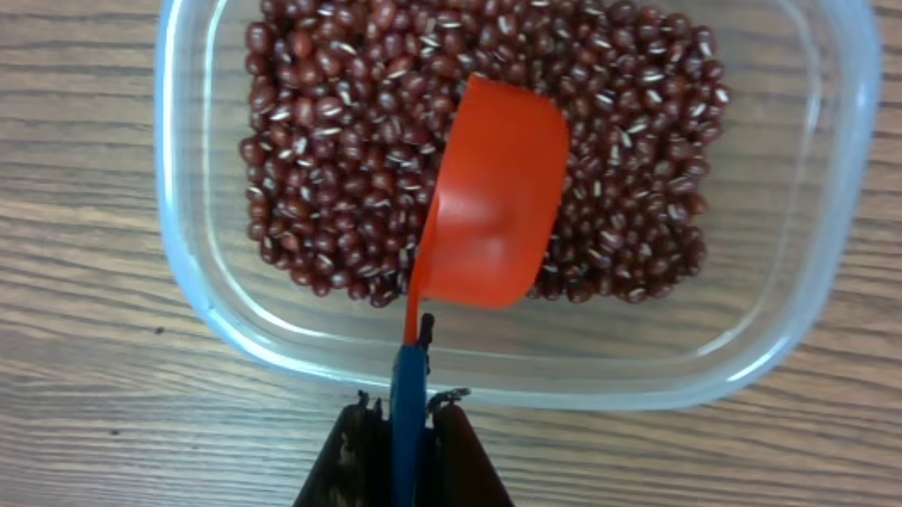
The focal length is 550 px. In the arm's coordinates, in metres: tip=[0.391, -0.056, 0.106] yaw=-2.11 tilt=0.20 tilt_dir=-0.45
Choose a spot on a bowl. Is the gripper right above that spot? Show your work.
Bowl: at (601, 354)
Spot straight below the gripper: (427, 257)
Gap right in the image ≈ 0.068 m
Gap up in the image ≈ -0.037 m
Image right, in the arm's axes = (cos(yaw), sin(yaw)) = (cos(-2.11), sin(-2.11)) = (-0.513, -0.858)
Image up, in the arm's axes = (-sin(yaw), cos(yaw)) = (0.858, -0.513)
Move = gap right × image right + gap up × image up = 0.068 × (-0.513, -0.858) + (-0.037) × (0.858, -0.513) = (-0.067, -0.039) m
New position = tip + move = (0.391, -0.056) + (-0.067, -0.039) = (0.324, -0.095) m
Length of the move = √((-0.067)² + (-0.039)²) = 0.078 m
Lined up (within 0.02 m)? 0.078 ≥ 0.02, so no
